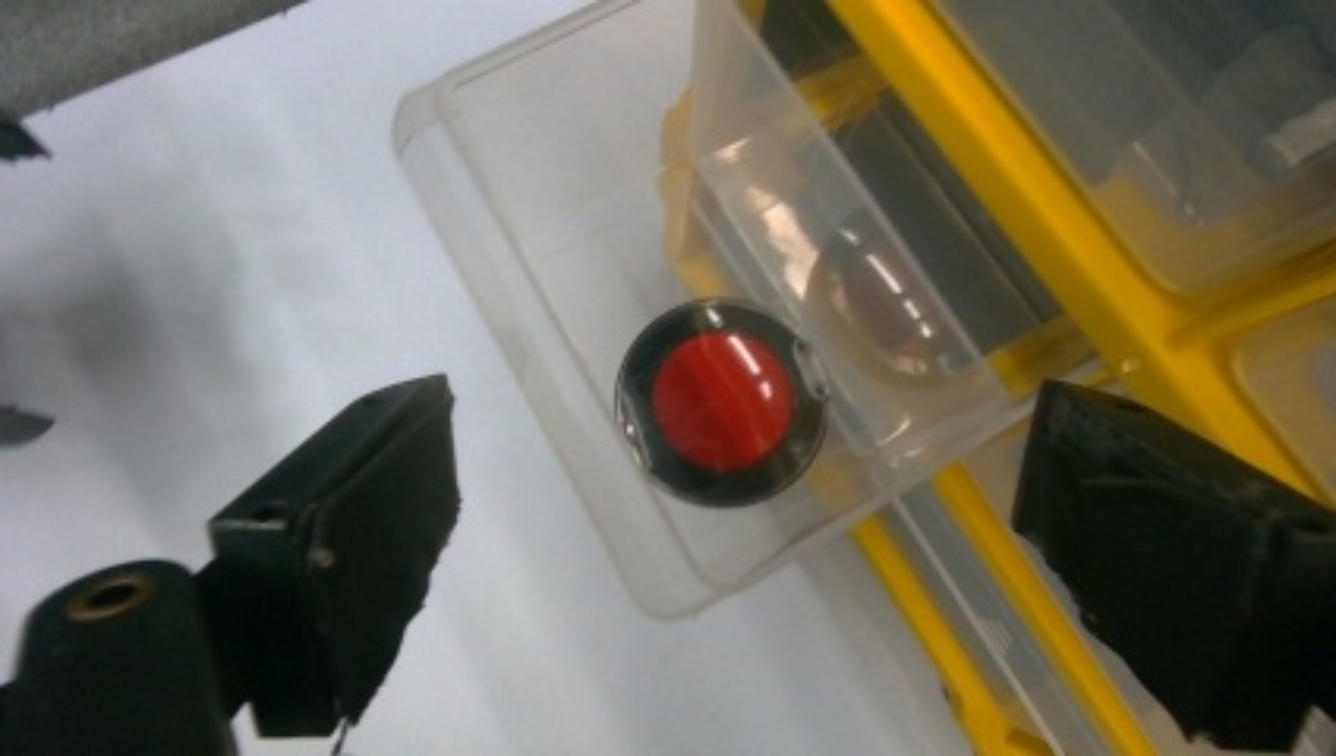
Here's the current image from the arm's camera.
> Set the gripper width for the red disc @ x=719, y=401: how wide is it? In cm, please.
~3.8 cm
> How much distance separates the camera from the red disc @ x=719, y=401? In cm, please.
~19.2 cm
